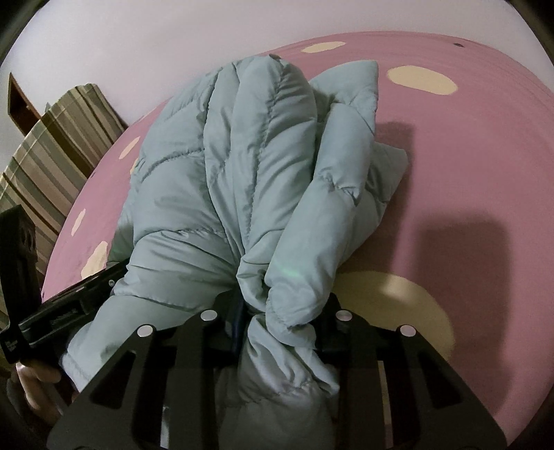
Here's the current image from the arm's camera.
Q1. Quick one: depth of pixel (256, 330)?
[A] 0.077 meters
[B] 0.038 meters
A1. A

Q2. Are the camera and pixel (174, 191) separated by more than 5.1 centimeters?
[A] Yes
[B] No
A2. A

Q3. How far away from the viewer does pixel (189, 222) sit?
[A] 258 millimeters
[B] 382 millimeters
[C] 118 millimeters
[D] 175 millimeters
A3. C

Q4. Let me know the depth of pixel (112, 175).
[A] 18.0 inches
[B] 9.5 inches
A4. A

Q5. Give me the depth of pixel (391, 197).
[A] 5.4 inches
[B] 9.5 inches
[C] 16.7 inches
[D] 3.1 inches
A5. A

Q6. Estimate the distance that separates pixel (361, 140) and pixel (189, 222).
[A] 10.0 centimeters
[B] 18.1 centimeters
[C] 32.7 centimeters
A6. A

